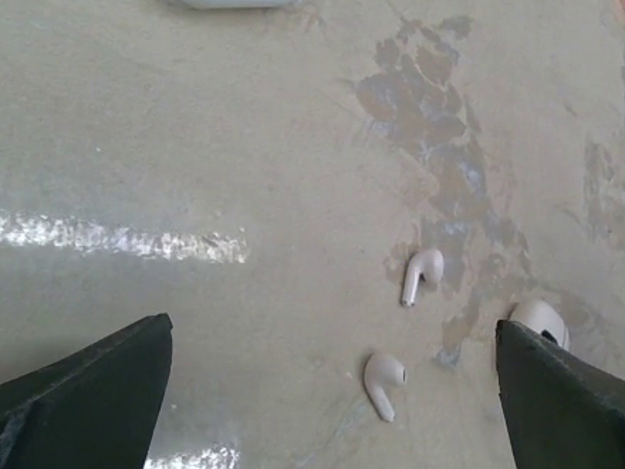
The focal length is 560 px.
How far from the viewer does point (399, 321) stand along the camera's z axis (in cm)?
26.0

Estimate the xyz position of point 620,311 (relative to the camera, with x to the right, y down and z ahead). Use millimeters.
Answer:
(238, 60, 407)

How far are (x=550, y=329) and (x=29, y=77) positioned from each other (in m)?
0.29

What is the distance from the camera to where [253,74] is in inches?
8.91

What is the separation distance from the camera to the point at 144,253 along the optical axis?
0.19 metres

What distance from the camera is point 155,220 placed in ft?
0.64

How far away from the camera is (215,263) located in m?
0.21

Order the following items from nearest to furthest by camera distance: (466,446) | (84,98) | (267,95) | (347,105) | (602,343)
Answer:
1. (84,98)
2. (267,95)
3. (347,105)
4. (466,446)
5. (602,343)

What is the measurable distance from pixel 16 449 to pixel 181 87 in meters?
0.15

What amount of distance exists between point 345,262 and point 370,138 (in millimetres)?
62

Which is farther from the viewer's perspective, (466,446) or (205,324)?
(466,446)

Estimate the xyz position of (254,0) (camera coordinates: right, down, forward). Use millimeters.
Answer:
(-22, -90, 215)

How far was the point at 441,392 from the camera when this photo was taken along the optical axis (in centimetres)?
27.2

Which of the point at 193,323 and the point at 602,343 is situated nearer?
the point at 193,323

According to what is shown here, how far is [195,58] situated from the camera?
0.693 feet

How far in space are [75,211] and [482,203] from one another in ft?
0.71

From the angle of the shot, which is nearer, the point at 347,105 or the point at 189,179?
the point at 189,179

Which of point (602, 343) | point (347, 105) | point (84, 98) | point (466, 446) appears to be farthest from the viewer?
point (602, 343)

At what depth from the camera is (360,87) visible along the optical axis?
262 millimetres

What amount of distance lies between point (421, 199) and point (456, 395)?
0.336ft

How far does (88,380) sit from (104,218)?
9.0 centimetres

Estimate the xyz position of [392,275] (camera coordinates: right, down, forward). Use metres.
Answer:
(0.038, 0.019, 0.261)

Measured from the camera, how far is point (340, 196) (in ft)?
0.81
